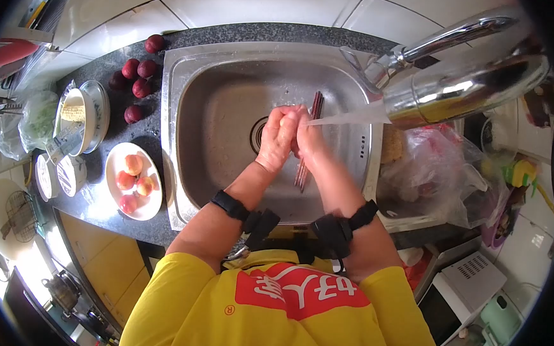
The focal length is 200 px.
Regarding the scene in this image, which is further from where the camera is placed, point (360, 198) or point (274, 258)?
point (274, 258)

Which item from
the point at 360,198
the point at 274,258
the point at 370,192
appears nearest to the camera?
the point at 360,198

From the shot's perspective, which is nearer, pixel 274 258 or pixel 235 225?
pixel 235 225

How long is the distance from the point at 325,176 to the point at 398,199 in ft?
1.11

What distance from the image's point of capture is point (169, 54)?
298 mm

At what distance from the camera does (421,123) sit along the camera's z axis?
392mm

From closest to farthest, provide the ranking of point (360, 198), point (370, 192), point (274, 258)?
point (360, 198)
point (274, 258)
point (370, 192)

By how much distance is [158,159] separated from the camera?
0.35 meters

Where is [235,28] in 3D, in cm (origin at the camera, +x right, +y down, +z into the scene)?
(-7.7, -27.6, 29.5)

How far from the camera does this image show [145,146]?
13.67 inches

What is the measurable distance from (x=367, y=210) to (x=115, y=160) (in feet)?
1.66

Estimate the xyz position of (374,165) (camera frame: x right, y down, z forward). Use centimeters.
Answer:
(19.6, -1.3, 36.0)

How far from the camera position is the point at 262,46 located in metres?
0.30

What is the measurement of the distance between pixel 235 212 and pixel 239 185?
0.05 m

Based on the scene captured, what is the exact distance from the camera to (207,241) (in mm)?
266

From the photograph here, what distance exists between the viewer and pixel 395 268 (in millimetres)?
218

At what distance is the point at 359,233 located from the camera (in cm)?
26.7

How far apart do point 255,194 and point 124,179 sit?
287 mm

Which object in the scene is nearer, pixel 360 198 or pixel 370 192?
pixel 360 198

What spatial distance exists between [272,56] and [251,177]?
0.728 ft

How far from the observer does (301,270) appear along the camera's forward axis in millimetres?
260

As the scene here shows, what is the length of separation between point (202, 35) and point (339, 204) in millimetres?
397

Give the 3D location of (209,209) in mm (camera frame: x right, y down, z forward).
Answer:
(-105, 57, 291)
